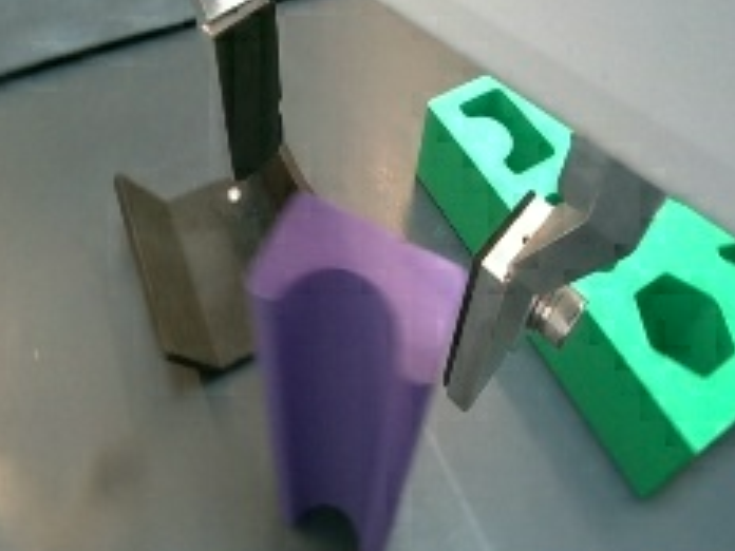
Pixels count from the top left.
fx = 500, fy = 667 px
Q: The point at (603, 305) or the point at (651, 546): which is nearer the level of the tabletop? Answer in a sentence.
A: It's the point at (651, 546).
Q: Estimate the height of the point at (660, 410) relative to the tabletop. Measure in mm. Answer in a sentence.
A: Its height is 48 mm.
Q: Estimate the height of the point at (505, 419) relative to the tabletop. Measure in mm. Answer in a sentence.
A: Its height is 0 mm.
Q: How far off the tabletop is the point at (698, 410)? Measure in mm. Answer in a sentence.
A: It's 50 mm up.
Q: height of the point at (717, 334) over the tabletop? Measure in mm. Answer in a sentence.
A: It's 42 mm up.
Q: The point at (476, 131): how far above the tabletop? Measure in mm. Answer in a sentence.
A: Its height is 49 mm.
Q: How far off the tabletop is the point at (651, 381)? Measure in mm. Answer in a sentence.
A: Its height is 49 mm.
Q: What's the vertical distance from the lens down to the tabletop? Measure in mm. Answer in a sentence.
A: It's 263 mm up.
